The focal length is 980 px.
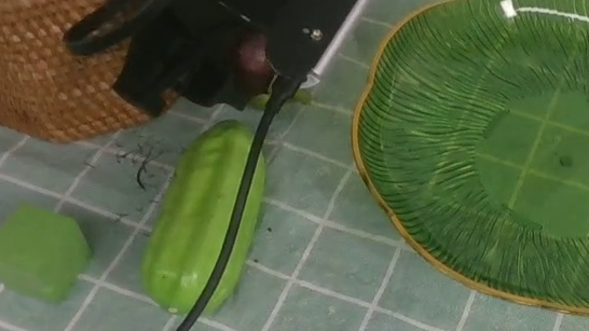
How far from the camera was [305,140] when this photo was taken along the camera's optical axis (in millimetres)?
603

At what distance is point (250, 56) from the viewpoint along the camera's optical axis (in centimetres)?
49.9

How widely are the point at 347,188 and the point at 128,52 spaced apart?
0.151 meters

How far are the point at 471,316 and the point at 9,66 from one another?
0.929 ft

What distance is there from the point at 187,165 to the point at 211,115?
0.077 metres

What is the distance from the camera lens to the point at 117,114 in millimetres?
590

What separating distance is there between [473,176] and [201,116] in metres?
0.173

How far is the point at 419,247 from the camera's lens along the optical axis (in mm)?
502

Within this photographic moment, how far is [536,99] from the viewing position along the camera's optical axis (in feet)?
1.987

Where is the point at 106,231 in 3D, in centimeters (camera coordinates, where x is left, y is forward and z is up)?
(10.5, 57.7, -3.8)

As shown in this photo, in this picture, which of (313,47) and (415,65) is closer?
(313,47)

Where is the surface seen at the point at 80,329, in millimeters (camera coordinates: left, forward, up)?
(112, 539, -87)

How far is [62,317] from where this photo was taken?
54.5 centimetres

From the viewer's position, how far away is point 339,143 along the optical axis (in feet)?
1.965

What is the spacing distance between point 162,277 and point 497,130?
22.3 centimetres

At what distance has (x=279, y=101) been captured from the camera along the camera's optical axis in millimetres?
474

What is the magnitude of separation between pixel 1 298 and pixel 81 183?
0.081 metres

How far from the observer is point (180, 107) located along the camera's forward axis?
627 millimetres

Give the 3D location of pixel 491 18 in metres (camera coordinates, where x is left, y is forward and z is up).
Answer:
(-0.124, 0.613, 0.094)
